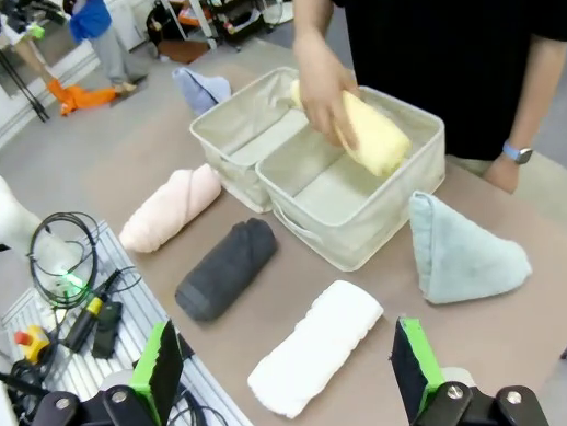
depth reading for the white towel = 0.53 meters
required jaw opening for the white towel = 0.09 meters
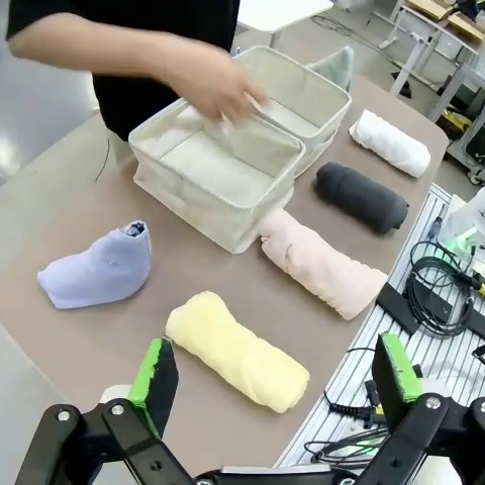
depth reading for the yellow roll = 0.53 meters
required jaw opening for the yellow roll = 0.08 meters
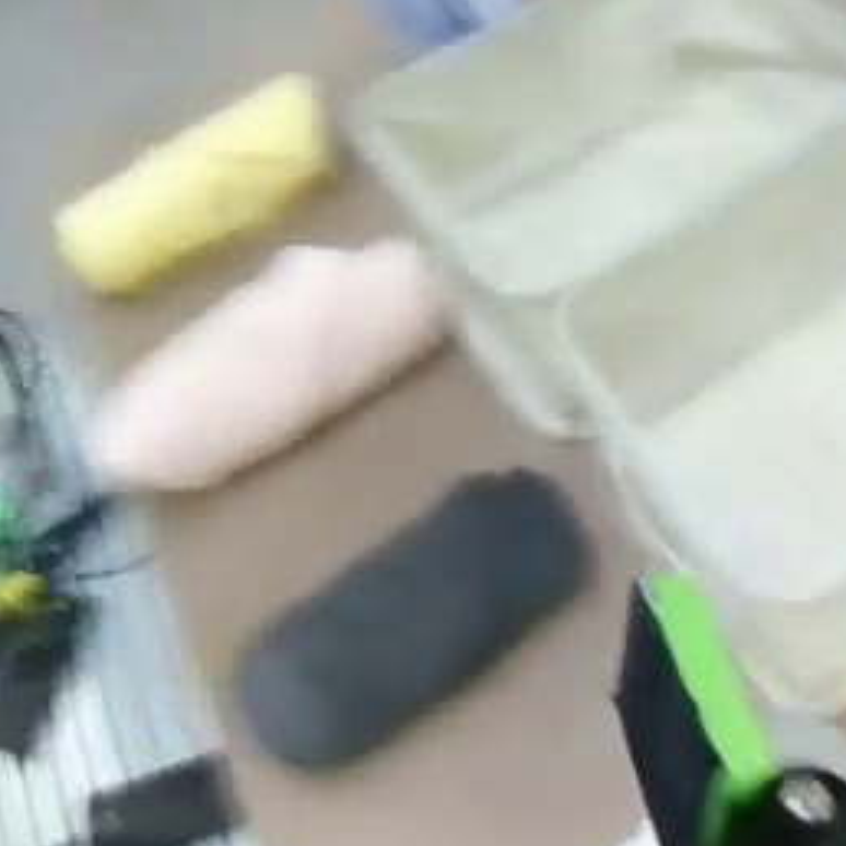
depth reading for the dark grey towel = 0.59 meters
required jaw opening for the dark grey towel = 0.09 meters
